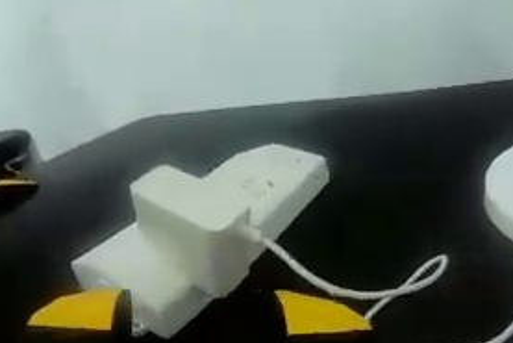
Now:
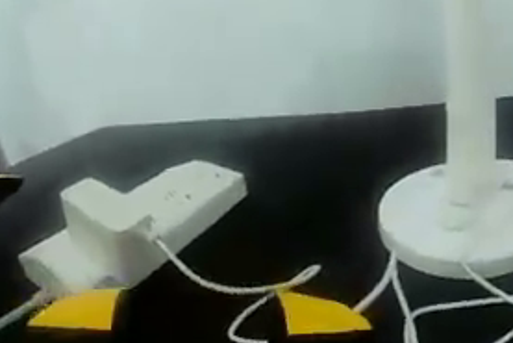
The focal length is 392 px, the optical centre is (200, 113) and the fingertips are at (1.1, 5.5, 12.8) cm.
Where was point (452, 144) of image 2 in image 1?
out of view
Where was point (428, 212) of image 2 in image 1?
out of view
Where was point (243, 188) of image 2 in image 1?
[326, 173]
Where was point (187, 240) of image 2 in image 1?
[278, 231]
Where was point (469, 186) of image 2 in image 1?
out of view
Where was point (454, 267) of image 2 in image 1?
out of view
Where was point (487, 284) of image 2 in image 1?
out of view
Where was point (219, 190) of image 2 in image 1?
[304, 175]
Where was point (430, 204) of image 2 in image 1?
out of view
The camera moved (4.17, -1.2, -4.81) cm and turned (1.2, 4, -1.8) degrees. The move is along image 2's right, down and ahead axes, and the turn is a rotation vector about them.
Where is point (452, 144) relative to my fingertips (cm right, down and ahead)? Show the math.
Same point in image 1: out of view, so can't triangulate
Depth by eye ~ 21.9 cm
Right of the camera ~ 16.5 cm
Down from the camera ~ 2.0 cm
From the fingertips = (right, down, depth) - fingertips = (16.5, 2.0, 21.9) - (1.1, 5.5, 12.8) = (15.4, -3.5, 9.1) cm
Between the fingers? no
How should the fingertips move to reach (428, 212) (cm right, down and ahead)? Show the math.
Same point in image 1: out of view, so can't triangulate
Depth by eye ~ 23.9 cm
Right of the camera ~ 16.2 cm
Down from the camera ~ 7.0 cm
From the fingertips = (right, down, depth) - fingertips = (16.2, 7.0, 23.9) - (1.1, 5.5, 12.8) = (15.1, 1.5, 11.1) cm
Between the fingers? no
